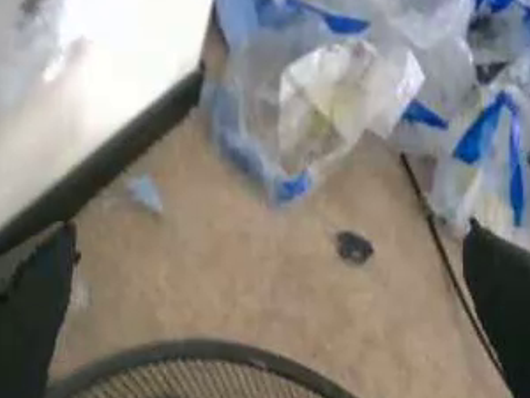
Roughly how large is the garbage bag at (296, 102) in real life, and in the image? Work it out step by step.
Physical size ≈ 26.7 cm
Edge pixels: (226, 154), (383, 39)
Apparent size = √((383 − 226)² + (154 − 39)²) = 195 px
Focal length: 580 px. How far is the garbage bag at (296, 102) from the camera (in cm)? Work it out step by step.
Depth = focal length × physical size / apparent size = 580 × 26.7 / 195 = 79.4 cm
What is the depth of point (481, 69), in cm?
95.9
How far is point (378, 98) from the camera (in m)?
0.806
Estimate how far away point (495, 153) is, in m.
0.818
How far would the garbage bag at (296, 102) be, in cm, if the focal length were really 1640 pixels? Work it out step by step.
Depth = focal length × physical size / apparent size = 1640 × 26.7 / 195 = 224.6 cm
